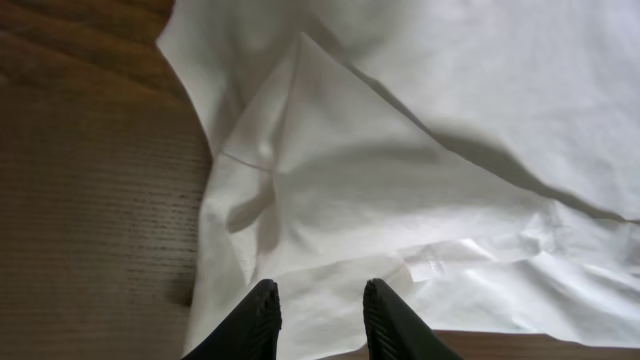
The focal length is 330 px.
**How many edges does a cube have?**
Twelve edges

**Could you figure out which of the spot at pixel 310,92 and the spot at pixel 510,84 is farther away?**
The spot at pixel 510,84

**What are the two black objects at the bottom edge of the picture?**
They are the fingers of a gripper.

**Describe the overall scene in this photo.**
A rumpled piece of white fabric lies across a dark brown surface with a wood-like grain. Part of the fabric is folded over itself, forming creases and soft shadows. Two black gripper fingers reach in from the bottom edge.

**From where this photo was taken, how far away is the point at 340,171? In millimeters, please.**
177 mm

